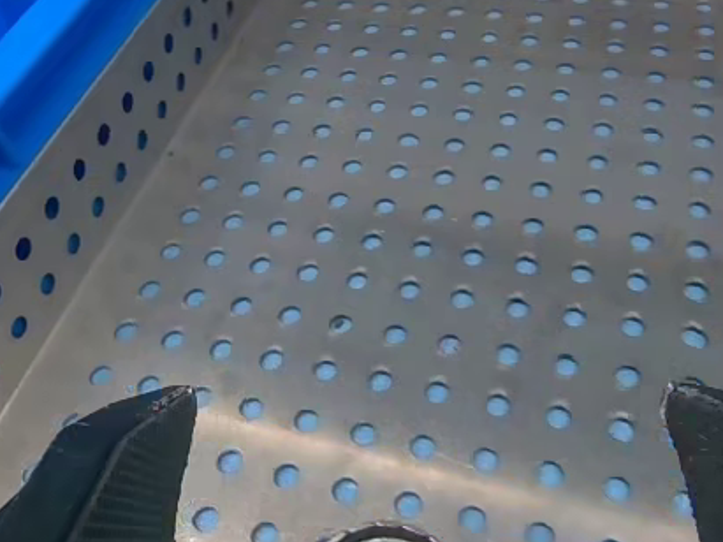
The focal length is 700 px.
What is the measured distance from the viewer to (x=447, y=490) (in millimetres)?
186

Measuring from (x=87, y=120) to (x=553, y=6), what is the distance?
20.8cm

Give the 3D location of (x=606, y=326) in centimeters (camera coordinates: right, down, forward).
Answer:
(7.6, 1.7, 21.6)

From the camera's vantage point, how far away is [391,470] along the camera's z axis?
0.190 meters

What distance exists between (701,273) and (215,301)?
0.522 ft

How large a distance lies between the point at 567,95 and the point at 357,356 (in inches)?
5.78

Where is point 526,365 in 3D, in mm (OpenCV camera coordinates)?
(50, 29, 209)

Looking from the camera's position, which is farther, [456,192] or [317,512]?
[456,192]

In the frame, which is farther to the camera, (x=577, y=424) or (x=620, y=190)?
(x=620, y=190)

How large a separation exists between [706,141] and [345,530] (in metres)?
0.197

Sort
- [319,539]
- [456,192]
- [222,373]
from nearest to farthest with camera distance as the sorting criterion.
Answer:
[319,539]
[222,373]
[456,192]

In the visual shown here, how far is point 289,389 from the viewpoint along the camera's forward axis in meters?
0.209

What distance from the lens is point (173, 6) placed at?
0.272 metres

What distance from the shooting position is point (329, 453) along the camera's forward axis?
19.5 centimetres

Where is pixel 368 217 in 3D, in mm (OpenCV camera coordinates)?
(2, -19, 251)

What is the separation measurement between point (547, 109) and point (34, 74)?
18.6cm

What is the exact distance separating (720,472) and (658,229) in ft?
0.541

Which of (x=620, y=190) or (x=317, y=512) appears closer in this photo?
(x=317, y=512)

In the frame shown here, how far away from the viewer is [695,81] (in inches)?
11.24

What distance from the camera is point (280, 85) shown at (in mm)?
303

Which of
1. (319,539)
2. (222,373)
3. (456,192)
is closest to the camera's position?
(319,539)

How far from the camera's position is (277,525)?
182 millimetres

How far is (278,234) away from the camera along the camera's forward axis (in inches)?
9.90
